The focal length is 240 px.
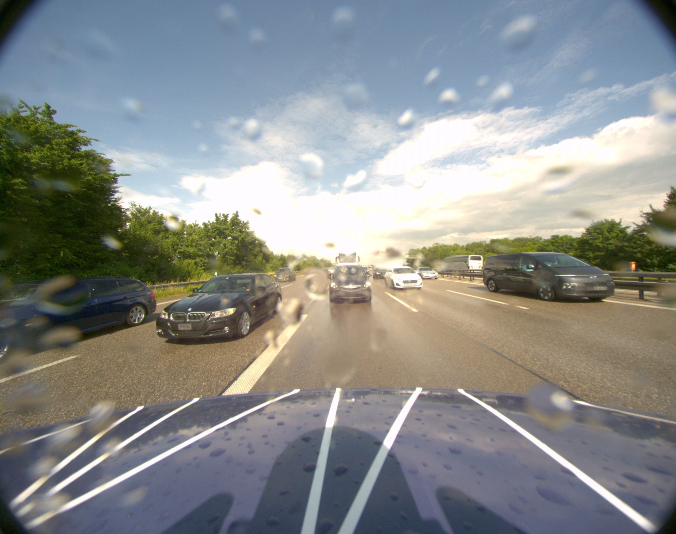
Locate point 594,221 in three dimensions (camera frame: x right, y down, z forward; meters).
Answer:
(37.89, -7.12, 35.22)

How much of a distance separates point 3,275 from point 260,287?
459 inches

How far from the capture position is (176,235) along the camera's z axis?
80.5 ft

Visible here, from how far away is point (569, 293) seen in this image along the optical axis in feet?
28.5

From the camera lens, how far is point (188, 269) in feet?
71.5

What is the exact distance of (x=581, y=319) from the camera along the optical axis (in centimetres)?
661

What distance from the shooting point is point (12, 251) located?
34.9ft

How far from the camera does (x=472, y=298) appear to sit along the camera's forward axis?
11203 mm

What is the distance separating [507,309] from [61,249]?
2012 centimetres

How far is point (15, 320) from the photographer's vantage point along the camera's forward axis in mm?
4353

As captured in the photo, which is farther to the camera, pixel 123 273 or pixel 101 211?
pixel 123 273

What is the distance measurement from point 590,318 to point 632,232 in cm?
4231

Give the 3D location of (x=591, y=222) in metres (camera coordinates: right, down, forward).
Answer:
(37.21, -6.88, 34.97)

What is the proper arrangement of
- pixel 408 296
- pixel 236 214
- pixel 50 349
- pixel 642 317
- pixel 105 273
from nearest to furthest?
pixel 50 349 < pixel 642 317 < pixel 408 296 < pixel 105 273 < pixel 236 214

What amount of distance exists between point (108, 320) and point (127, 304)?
650 millimetres

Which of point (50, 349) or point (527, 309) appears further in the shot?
point (527, 309)

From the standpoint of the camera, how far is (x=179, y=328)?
472 centimetres

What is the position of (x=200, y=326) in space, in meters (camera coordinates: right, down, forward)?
(-2.78, 1.13, 4.75)

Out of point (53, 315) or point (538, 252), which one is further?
point (538, 252)

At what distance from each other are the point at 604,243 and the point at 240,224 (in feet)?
166

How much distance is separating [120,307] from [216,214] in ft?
90.3

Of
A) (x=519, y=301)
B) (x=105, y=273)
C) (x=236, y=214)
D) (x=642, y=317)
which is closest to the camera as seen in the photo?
(x=642, y=317)

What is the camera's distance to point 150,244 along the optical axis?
1767 cm
